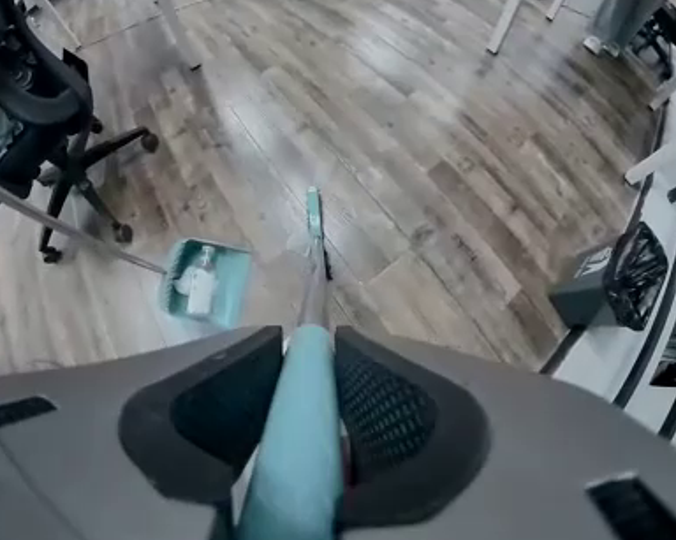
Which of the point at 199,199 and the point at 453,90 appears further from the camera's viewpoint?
the point at 453,90

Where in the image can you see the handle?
(287, 489)

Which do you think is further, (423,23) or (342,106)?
(423,23)

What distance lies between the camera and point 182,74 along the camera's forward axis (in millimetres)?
897

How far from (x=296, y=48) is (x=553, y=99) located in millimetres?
1270

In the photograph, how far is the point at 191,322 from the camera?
76.5 centimetres

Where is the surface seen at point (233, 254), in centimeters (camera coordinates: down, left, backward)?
(-4.0, 32.0, -78.6)

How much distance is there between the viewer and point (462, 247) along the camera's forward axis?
0.813 meters

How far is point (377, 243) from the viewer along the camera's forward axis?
0.809 metres

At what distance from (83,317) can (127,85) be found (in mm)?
1138

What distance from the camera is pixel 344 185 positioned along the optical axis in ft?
2.726

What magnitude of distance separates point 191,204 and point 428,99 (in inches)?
39.18

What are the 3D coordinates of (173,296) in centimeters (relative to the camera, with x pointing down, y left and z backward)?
(9.9, 48.5, -72.8)

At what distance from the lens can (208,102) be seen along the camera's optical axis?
34.34 inches

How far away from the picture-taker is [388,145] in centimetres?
85.7

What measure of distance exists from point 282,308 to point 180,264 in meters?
0.332

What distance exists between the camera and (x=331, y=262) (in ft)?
2.622

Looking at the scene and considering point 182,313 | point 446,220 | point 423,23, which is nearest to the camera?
point 182,313
